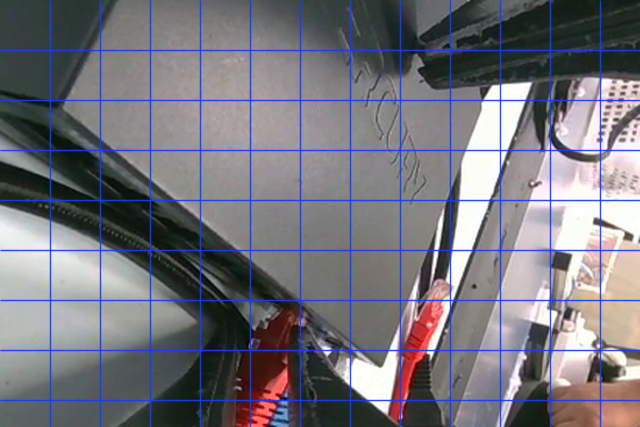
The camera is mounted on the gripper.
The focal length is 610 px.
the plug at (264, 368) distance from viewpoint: 0.152 m.
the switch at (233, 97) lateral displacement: 0.004 m left.
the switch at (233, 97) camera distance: 0.096 m.
